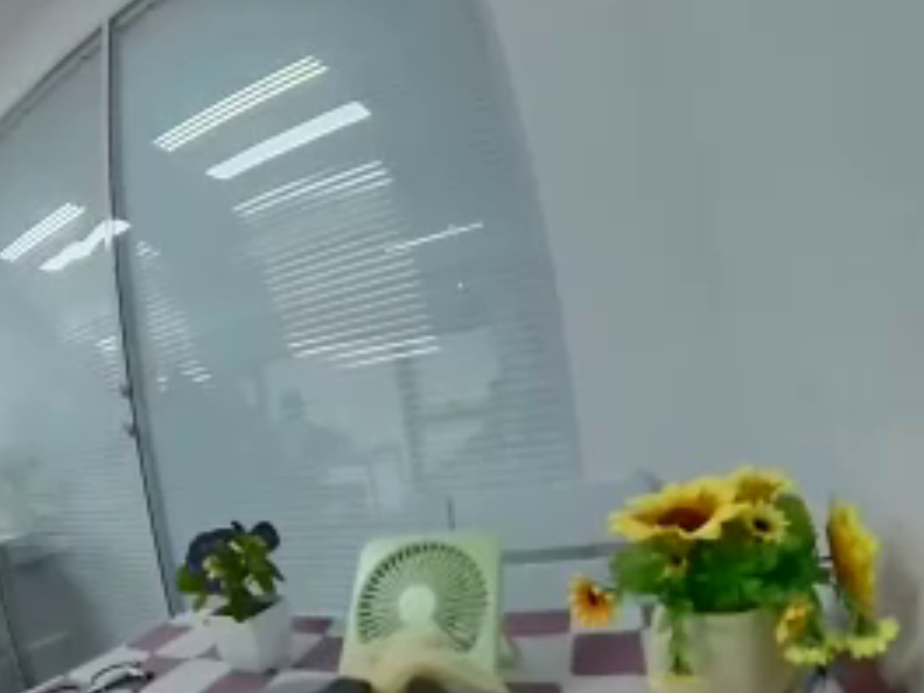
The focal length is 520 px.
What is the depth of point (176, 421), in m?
1.264
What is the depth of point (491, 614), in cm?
37.4
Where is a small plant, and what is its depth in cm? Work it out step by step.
Location: (225, 565)
Edge pixels: (229, 526), (229, 617)
Size in pixels = 617 - 526 = 91 px
Physical size ≈ 9.2 cm
Distance = focal length * physical size / size in pixels = 520 * 9.2 / 91 = 52.6 cm
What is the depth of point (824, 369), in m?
0.661
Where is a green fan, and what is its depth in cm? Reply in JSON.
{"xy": [411, 582], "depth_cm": 41.7}
